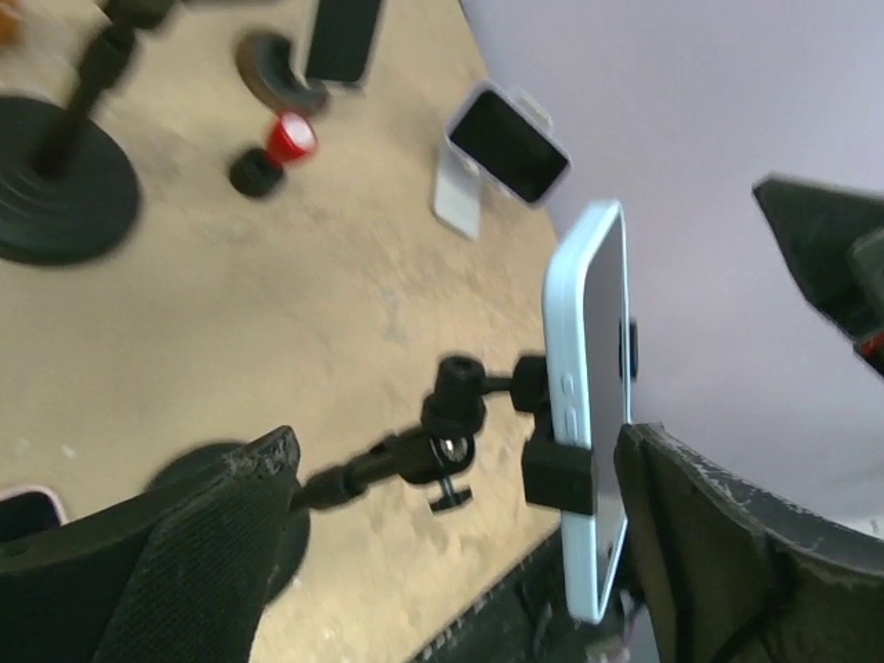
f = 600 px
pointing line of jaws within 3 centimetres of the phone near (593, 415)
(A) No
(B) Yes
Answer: (A)
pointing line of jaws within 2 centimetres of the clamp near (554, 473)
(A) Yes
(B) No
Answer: (B)
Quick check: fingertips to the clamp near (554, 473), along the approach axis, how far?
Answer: 0.012 metres
